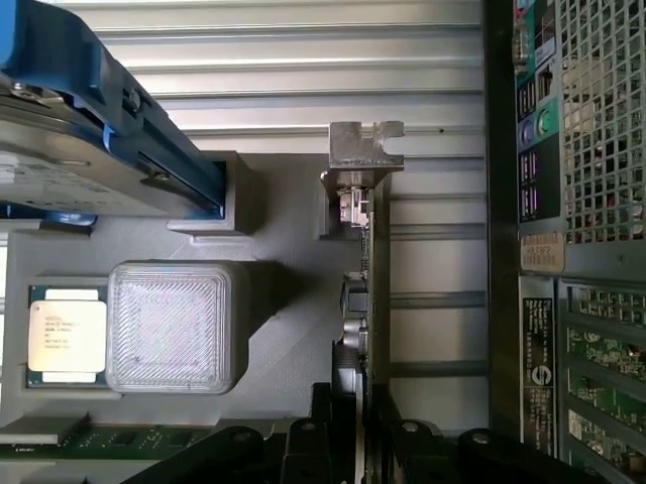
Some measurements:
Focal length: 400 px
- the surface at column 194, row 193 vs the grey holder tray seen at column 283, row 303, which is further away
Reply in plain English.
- Between the surface at column 194, row 193 and the grey holder tray seen at column 283, row 303, the more distant from the lens is the grey holder tray seen at column 283, row 303.
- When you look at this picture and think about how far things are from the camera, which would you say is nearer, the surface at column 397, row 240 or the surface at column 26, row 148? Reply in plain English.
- Between the surface at column 397, row 240 and the surface at column 26, row 148, the one that comes first in depth is the surface at column 26, row 148.
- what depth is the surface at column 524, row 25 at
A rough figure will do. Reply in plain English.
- The depth at the surface at column 524, row 25 is 20 centimeters.
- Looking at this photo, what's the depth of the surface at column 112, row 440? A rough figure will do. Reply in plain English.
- The surface at column 112, row 440 has a depth from the camera of 21 centimeters.
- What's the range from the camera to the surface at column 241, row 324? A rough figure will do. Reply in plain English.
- Along the camera's viewing axis, the surface at column 241, row 324 is 9 centimeters out.
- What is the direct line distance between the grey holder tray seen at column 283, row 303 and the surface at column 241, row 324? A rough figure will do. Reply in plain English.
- The segment joining the grey holder tray seen at column 283, row 303 and the surface at column 241, row 324 has a length of 14 centimeters.
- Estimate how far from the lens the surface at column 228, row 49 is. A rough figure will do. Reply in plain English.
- The camera sees the surface at column 228, row 49 at a depth of 24 centimeters.
